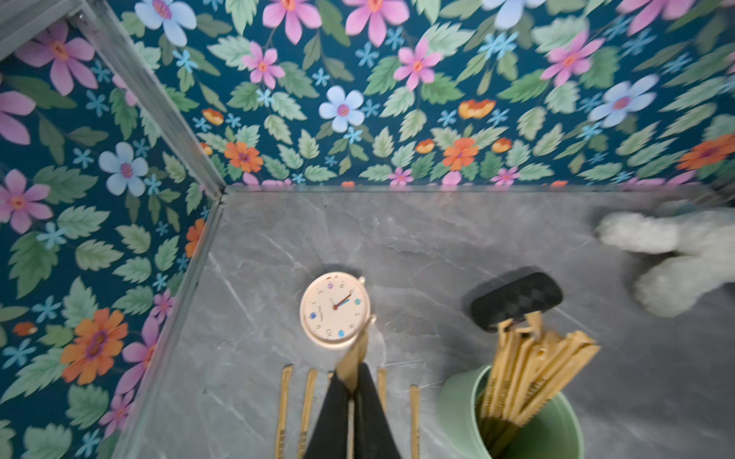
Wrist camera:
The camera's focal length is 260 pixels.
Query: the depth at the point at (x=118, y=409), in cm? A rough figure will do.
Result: 45 cm, roughly.
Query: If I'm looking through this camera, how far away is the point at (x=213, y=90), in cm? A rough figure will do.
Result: Somewhere near 48 cm.
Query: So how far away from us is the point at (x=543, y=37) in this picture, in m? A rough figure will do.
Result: The depth is 0.39 m.
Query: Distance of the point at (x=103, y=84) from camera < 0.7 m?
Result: yep
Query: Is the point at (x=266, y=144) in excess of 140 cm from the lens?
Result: nope
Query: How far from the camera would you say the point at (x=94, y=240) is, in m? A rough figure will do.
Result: 0.41 m from the camera.
